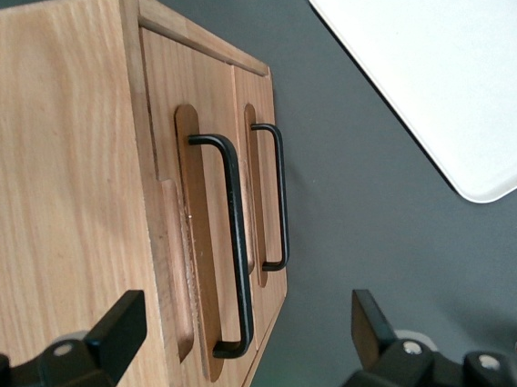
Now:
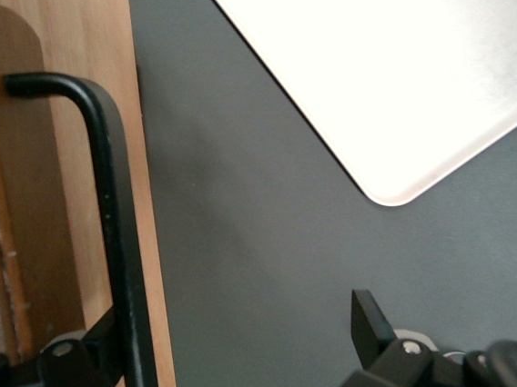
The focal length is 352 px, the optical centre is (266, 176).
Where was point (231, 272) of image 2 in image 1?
[341, 250]
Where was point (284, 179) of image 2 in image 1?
[388, 178]
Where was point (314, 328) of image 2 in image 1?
[408, 301]
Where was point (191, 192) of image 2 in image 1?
[312, 186]
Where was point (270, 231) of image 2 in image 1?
[374, 219]
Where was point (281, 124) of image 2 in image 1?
[388, 135]
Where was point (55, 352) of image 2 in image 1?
on the gripper
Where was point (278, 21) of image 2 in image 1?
[388, 53]
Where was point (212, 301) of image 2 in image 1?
[324, 273]
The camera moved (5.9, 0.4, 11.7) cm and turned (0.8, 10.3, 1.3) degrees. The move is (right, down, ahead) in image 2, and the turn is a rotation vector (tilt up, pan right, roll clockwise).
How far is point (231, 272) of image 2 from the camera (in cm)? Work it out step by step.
In image 1: (341, 250)
Lens distortion: small
Corrected for the turn = (341, 250) rotated by (-0.8, -10.3, -1.3) degrees = (278, 252)
Disparity in x = 278 - 231 = 47 px
Pixels from centre = 278 - 266 = 12 px
Depth = (focal length * move right - pixels from centre * move ahead) / disparity = (352 * 5.9 - 12 * 11.7) / 47 = (2076.8 - 140.4) / 47 = 1936.4 / 47 = 41.2 cm
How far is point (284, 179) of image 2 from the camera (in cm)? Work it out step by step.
In image 1: (388, 178)
Lens distortion: small
Corrected for the turn = (388, 178) rotated by (-0.8, -10.3, -1.3) degrees = (321, 181)
Disparity in x = 321 - 284 = 37 px
Pixels from centre = 321 - 266 = 55 px
Depth = (focal length * move right - pixels from centre * move ahead) / disparity = (352 * 5.9 - 55 * 11.7) / 37 = (2076.8 - 643.5) / 37 = 1433.3 / 37 = 38.7 cm
